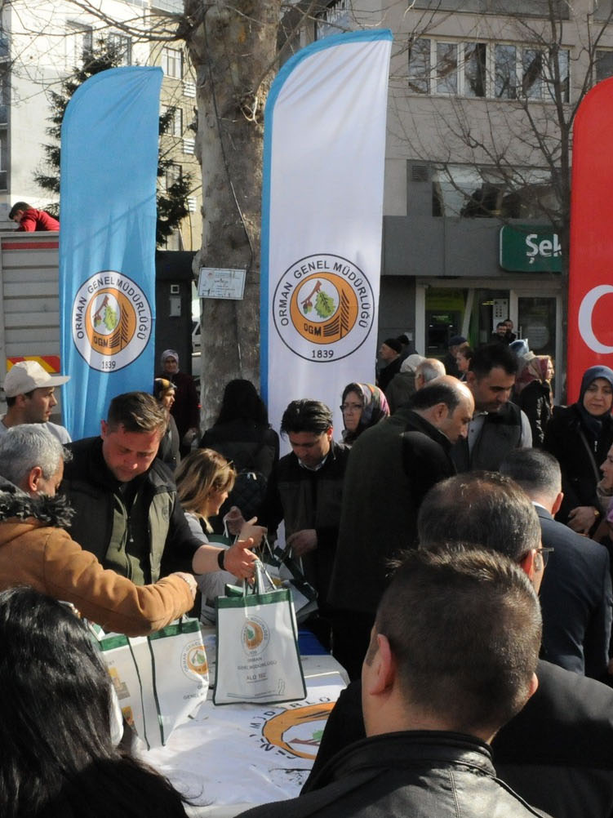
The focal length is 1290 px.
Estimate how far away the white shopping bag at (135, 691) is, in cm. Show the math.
Opposite edges: (119, 634), (157, 747)
Physical size ≈ 39.6 cm
Size in pixels = √((157 − 119)² + (747 − 634)²) = 119 px
Depth = focal length × physical size ÷ size in pixels = 1290 × 39.6 ÷ 119 = 429.3 cm
